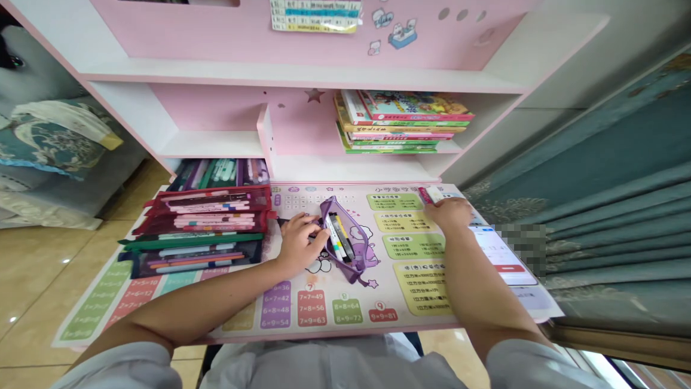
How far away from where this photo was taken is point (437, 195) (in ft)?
1.83

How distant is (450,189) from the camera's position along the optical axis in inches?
23.42

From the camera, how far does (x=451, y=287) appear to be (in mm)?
359

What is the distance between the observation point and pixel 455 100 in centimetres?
44.7

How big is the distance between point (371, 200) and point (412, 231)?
0.14 metres

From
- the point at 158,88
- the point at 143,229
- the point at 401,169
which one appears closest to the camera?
the point at 143,229

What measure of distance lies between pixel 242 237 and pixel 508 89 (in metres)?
0.61

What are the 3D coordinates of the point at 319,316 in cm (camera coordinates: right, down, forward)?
(-4.3, 26.6, 28.9)

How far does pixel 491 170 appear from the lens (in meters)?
1.05

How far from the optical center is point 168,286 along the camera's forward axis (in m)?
0.26

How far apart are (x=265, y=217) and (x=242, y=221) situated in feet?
0.14

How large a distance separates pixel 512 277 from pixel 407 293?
21.9cm

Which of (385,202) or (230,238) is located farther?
(385,202)

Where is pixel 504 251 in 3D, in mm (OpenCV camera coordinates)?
(331, 163, 463)

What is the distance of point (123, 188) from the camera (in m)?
0.98

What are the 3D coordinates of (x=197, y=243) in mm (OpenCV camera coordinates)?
(-278, 122, 296)

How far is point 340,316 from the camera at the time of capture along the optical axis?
0.30 metres

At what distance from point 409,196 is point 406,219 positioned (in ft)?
0.32

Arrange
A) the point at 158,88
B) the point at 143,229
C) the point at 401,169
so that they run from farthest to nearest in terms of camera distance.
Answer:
the point at 401,169 → the point at 158,88 → the point at 143,229

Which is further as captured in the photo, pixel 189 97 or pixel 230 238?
pixel 189 97

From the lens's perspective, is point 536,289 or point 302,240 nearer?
point 302,240

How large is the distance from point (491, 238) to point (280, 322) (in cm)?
49.2

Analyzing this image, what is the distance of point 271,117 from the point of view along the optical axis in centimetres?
47.8
